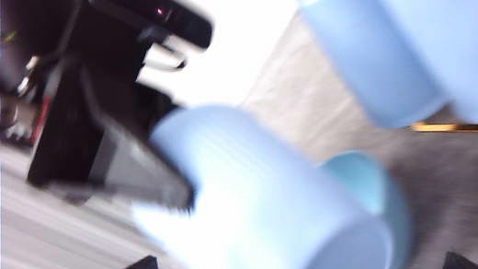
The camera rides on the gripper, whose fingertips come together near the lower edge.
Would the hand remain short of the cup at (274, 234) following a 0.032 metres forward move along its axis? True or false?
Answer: false
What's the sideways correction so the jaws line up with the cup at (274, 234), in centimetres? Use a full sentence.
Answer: Seen from the wrist camera, the cup at (274, 234) is offset from the fingertips by 1.0 centimetres to the left.
